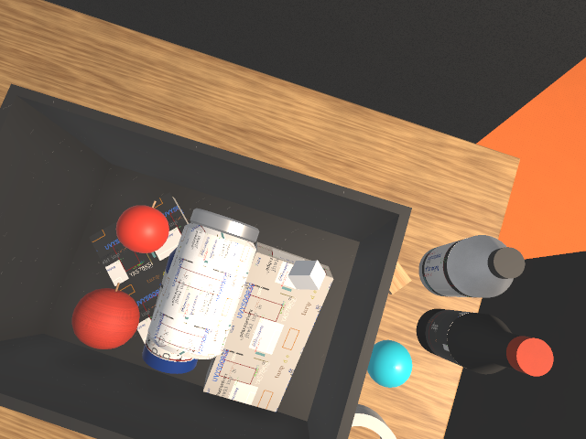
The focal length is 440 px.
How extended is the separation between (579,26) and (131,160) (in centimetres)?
55.8

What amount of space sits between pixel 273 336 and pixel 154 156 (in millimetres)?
240

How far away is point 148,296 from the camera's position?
1.824 ft

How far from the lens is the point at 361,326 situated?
400 mm

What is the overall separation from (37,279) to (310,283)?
33.0 centimetres

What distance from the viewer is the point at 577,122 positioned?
1488 millimetres

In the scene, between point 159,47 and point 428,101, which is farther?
point 428,101

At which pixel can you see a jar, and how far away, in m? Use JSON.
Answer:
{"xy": [203, 285], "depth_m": 0.398}

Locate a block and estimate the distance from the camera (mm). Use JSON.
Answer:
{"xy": [307, 274], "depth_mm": 448}

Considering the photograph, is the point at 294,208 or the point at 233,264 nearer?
the point at 233,264

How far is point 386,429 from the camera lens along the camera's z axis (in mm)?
518

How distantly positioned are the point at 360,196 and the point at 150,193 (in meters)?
0.338

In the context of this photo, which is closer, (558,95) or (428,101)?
(428,101)

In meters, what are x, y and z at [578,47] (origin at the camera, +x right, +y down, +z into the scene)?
(0.356, -0.215, 0.547)

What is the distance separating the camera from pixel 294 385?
56.8 cm

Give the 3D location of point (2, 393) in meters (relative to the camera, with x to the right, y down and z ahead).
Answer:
(-0.237, 0.142, 0.358)

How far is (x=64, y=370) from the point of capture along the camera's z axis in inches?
18.07

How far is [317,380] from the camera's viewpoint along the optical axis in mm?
569

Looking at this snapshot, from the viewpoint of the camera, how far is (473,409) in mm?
1193
